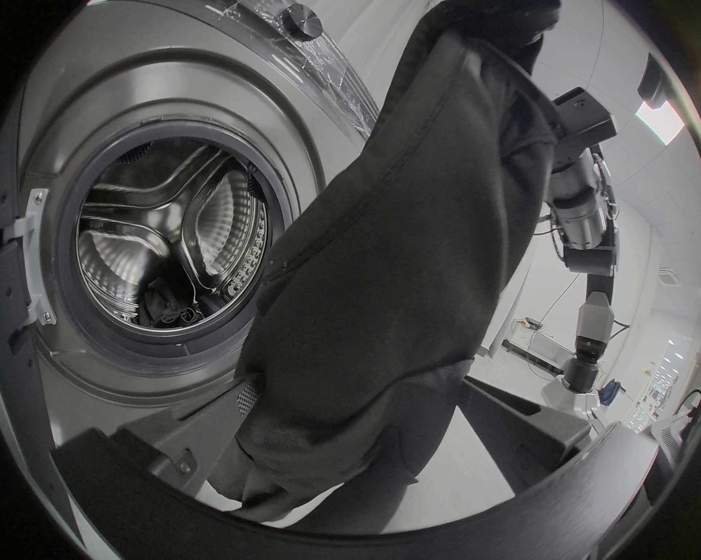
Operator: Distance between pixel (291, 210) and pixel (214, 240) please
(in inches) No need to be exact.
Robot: They're about 14 inches apart.
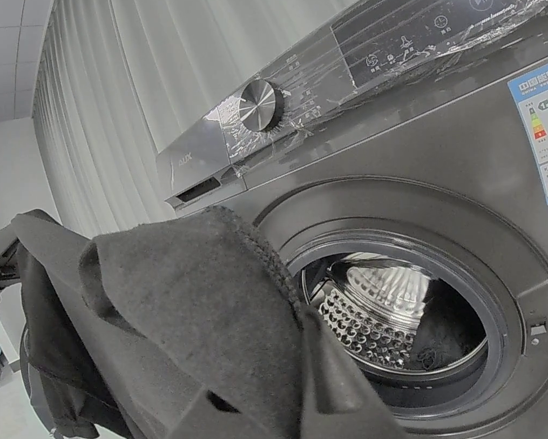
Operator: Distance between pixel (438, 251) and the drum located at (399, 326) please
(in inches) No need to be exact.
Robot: They're about 18 inches apart.
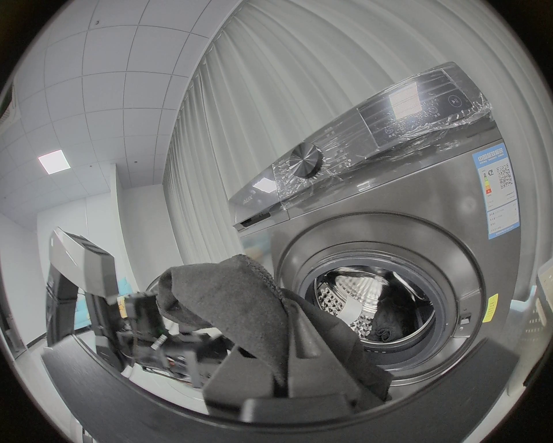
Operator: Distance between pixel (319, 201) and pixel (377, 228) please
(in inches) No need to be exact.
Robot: They're about 4 inches apart.
